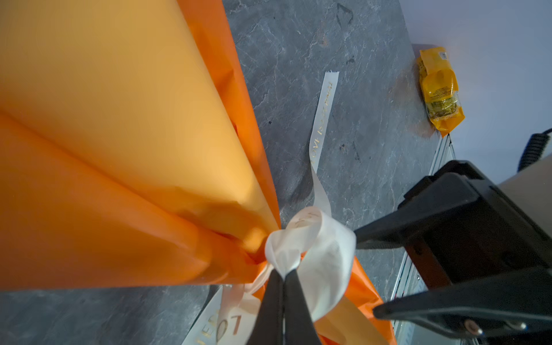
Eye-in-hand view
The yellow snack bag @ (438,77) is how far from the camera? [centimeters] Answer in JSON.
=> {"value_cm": 43.9}
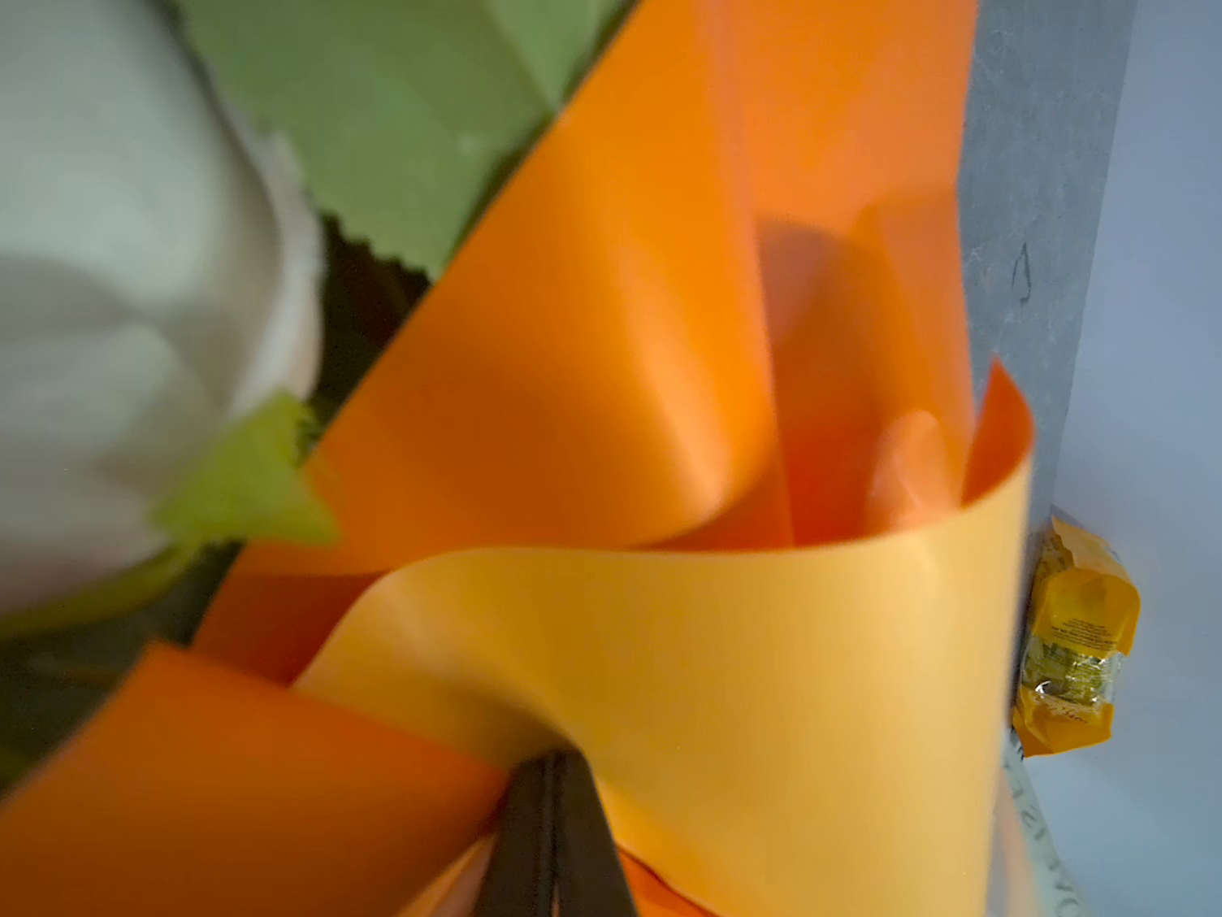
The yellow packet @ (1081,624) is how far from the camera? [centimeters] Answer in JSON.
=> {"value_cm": 47.1}
